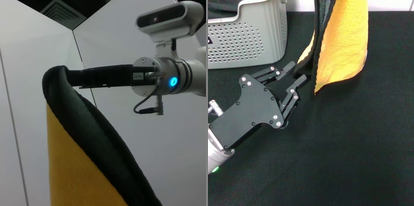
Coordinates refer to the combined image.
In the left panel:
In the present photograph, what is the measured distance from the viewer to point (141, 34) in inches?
39.68

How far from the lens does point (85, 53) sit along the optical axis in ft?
3.73

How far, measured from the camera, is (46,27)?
1045 millimetres

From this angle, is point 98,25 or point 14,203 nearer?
point 14,203

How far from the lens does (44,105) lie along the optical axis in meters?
0.83

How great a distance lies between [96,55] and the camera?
1.10 m

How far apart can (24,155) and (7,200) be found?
121mm

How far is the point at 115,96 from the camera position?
1016mm

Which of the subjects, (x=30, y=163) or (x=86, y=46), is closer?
(x=30, y=163)

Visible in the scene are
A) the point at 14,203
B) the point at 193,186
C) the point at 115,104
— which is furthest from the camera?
the point at 115,104

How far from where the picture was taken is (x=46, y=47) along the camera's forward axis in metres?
0.98

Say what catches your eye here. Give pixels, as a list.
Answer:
- towel [87,157]

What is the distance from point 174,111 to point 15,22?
556 mm

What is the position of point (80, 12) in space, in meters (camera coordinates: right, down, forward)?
(-0.232, -0.946, 3.073)

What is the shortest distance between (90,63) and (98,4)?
2.10 metres

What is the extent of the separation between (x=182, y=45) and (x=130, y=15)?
0.23 m

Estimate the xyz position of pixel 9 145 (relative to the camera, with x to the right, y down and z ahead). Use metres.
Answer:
(-0.213, 0.099, 0.663)

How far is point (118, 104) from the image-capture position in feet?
3.29
